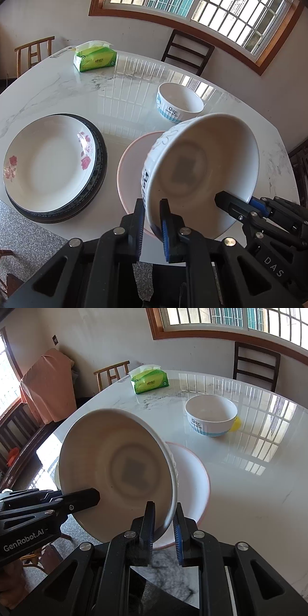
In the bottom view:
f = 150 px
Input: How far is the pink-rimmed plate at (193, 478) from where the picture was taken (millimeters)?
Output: About 171 millimeters.
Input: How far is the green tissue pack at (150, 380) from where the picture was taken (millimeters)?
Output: About 466 millimeters.
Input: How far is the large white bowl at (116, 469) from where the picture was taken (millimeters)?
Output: About 153 millimeters.
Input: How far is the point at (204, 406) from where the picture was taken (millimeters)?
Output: About 311 millimeters.
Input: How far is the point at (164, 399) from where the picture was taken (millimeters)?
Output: About 435 millimeters.
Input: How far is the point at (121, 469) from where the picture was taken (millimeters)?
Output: About 153 millimeters.
